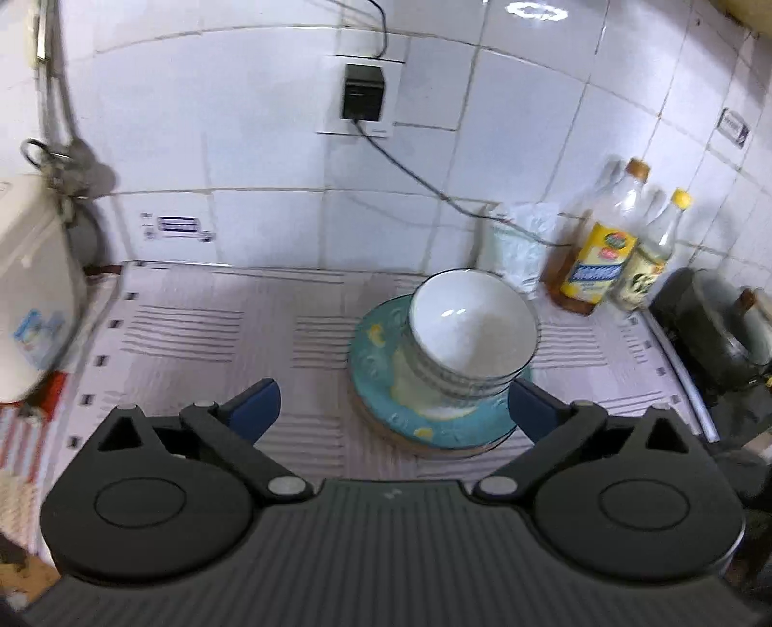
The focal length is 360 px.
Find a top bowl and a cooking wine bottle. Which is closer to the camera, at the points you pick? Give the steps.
Top bowl: pixel (470, 323), depth ~ 34.0 cm
Cooking wine bottle: pixel (593, 264), depth ~ 45.6 cm
Depths: 34.0 < 45.6
Closer: top bowl
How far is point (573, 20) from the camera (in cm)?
27.8
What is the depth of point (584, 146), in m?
0.401
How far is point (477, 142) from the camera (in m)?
0.396
